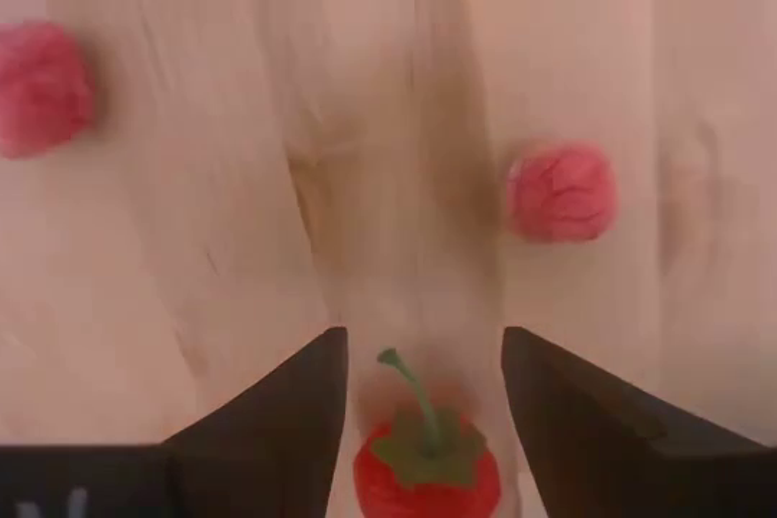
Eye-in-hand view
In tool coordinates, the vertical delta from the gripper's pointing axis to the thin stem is 1.8cm down.
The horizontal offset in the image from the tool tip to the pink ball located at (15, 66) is 9.1cm left.
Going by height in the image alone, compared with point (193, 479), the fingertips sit higher.
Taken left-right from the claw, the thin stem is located 1.0cm left.
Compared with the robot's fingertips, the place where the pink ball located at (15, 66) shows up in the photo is higher.
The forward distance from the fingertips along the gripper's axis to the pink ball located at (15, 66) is 1.1cm.
